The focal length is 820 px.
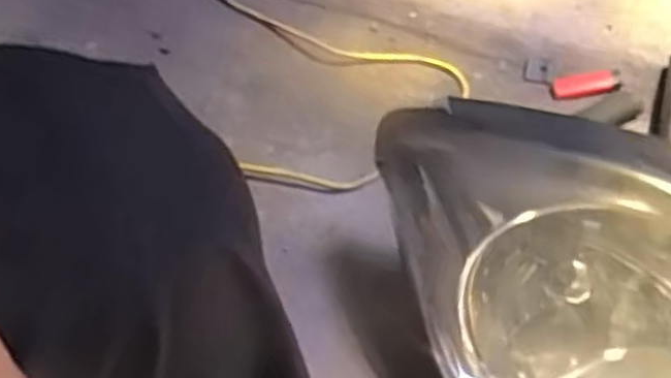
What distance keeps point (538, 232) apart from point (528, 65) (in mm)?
332

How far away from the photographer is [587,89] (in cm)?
88.1

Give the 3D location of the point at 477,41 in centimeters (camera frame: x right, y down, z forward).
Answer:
(16.5, -17.1, 93.1)

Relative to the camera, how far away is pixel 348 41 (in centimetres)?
95.7

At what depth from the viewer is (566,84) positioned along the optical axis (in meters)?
0.89

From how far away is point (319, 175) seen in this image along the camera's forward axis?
32.75 inches

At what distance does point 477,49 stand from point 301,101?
0.686ft

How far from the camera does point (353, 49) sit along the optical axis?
37.47 inches

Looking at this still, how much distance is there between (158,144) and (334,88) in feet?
2.19

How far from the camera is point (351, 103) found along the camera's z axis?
89.5 cm

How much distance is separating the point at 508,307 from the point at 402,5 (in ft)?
1.49

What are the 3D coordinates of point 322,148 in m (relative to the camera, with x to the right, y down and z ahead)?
(-0.011, -0.042, 0.854)

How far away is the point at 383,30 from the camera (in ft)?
3.15

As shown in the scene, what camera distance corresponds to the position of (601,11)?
0.93 m

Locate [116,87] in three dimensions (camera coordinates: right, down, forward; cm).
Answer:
(-6.5, -3.1, 26.1)

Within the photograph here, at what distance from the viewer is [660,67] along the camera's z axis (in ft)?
2.90
